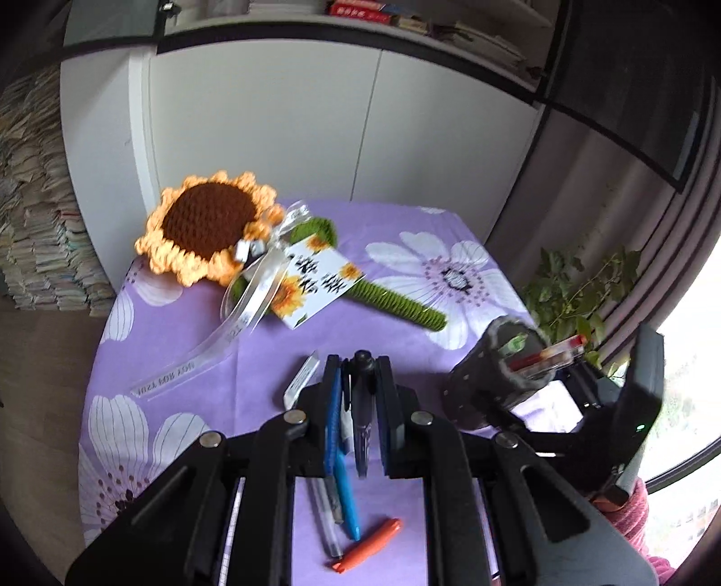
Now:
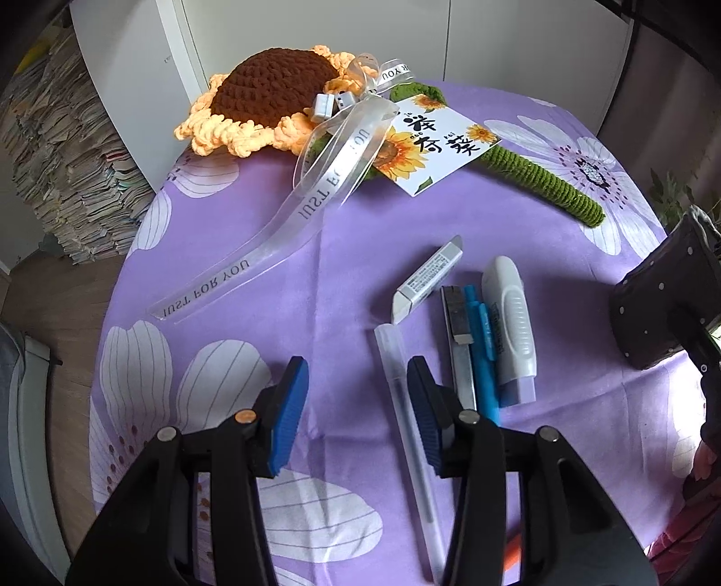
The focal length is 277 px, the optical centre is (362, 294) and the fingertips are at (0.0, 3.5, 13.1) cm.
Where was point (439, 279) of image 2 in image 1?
[306, 382]
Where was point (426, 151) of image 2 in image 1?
[306, 293]
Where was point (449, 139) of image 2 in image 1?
[325, 279]
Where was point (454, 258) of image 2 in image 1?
[314, 367]
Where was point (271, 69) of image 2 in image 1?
[208, 210]
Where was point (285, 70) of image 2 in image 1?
[217, 212]
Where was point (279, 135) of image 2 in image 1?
[211, 269]
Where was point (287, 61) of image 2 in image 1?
[220, 202]
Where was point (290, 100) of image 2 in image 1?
[220, 240]
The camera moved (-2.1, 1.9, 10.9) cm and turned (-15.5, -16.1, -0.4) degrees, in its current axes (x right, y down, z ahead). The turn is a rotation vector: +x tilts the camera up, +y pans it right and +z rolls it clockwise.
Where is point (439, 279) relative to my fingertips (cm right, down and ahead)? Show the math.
In image 1: (306, 382)
Lens distortion: too large to triangulate
Depth by eye: about 14.1 cm
Right of the camera = (x - centre x) * depth / focal length = (439 - 362) * 14.1 / 277 = 3.9 cm
Down from the camera = (y - centre y) * depth / focal length = (279 - 294) * 14.1 / 277 = -0.8 cm
Offset = (right, down, depth) - fingertips = (3.9, -0.8, 14.1) - (0.0, 3.5, 13.1) = (3.9, -4.3, 1.0) cm
Would closing now pinch that exact spot? no
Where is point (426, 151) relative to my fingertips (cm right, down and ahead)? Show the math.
In image 1: (306, 293)
Lens distortion: too large to triangulate
Depth by eye: about 16.9 cm
Right of the camera: about 4.4 cm
Down from the camera: about -9.8 cm
Offset = (right, down, depth) - fingertips = (4.4, -9.8, 16.9) - (0.0, 3.5, 13.1) = (4.4, -13.3, 3.8) cm
Would closing now pinch that exact spot? no
